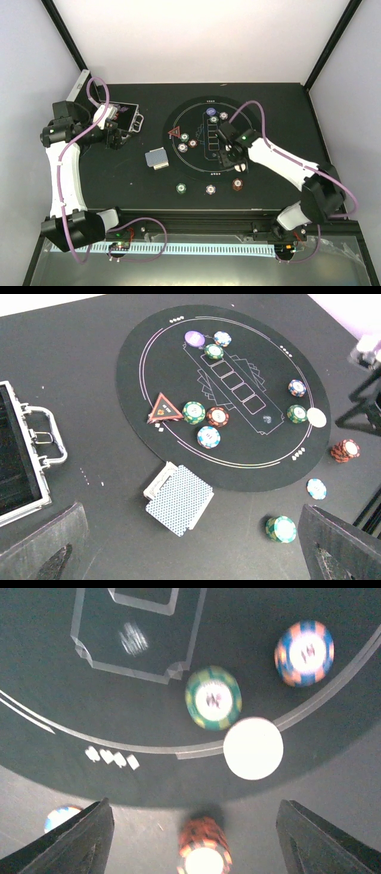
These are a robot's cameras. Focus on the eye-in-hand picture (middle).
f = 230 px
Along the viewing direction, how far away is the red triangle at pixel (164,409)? 427 millimetres
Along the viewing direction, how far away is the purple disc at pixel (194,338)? 534 millimetres
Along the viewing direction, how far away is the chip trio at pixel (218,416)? 448 millimetres
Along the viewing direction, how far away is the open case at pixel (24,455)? 318 millimetres
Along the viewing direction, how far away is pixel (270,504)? 409 millimetres
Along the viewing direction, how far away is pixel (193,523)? 350 millimetres
